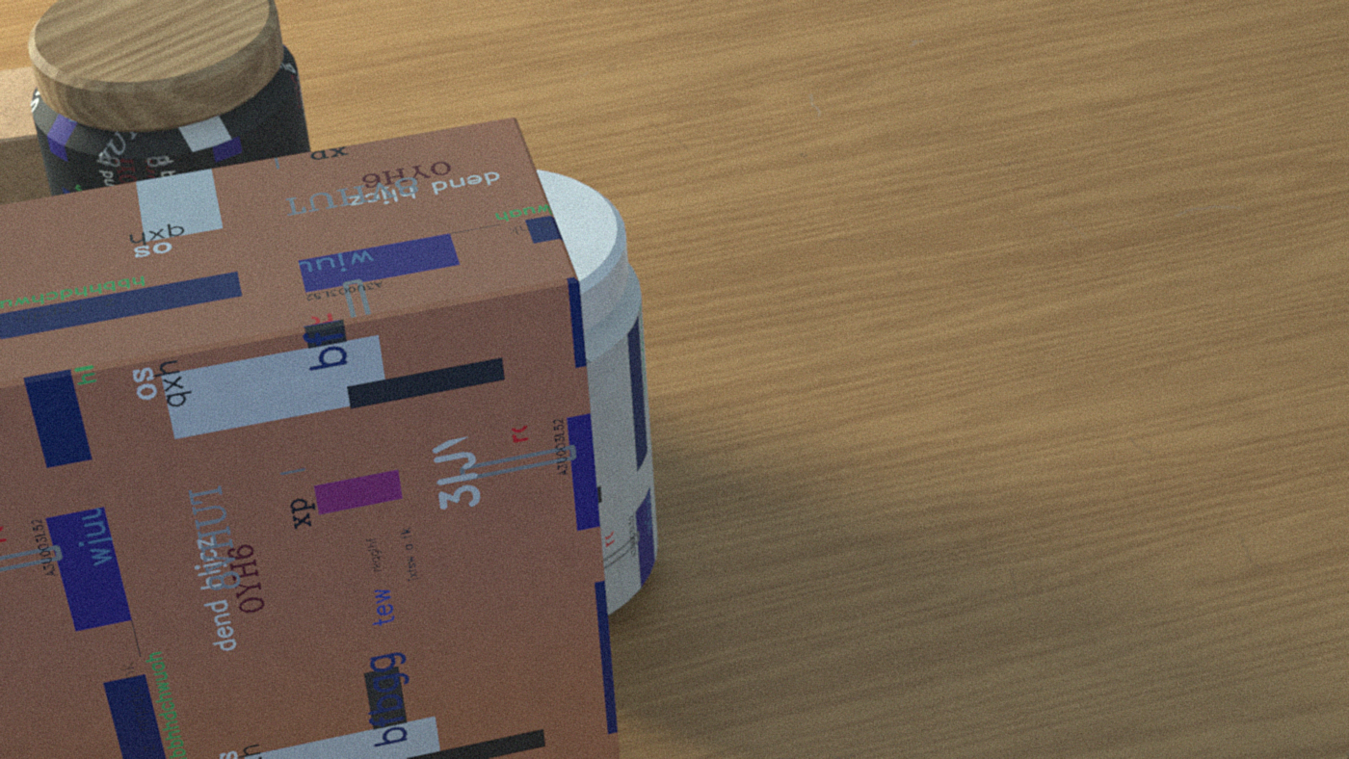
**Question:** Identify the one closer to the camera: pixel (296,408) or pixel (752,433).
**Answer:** pixel (296,408)

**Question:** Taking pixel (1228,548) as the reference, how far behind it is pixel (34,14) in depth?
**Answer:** 0.259m

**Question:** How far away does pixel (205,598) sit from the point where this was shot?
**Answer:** 0.470m

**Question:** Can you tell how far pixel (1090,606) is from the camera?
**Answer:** 0.647m

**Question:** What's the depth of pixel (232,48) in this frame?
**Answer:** 0.646m

